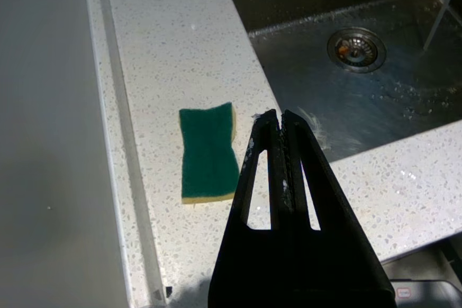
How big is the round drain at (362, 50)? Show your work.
Physical size ≈ 11.9 cm
Edge pixels: (327, 50), (385, 50)
Size in the image = 385 − 327 = 58 px
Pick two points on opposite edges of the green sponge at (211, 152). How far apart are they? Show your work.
Physical size ≈ 5.0 cm
Edge pixels: (183, 155), (233, 151)
Size in the image = √((233 − 183)² + (155 − 151)²) = 50 px
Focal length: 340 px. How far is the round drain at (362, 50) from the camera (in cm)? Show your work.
Distance from the camera = focal length × physical size ÷ size in the image = 340 × 11.9 ÷ 58 = 69.8 cm
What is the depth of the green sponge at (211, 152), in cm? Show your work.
Distance from the camera = focal length × physical size ÷ size in the image = 340 × 5.0 ÷ 50 = 34.0 cm
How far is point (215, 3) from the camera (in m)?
0.442
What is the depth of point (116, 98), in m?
0.329
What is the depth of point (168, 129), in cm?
36.1
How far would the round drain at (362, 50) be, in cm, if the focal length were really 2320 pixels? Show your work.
Distance from the camera = focal length × physical size ÷ size in the image = 2320 × 11.9 ÷ 58 = 476.0 cm
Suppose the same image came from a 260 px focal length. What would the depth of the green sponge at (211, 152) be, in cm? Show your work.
Distance from the camera = focal length × physical size ÷ size in the image = 260 × 5.0 ÷ 50 = 26.0 cm
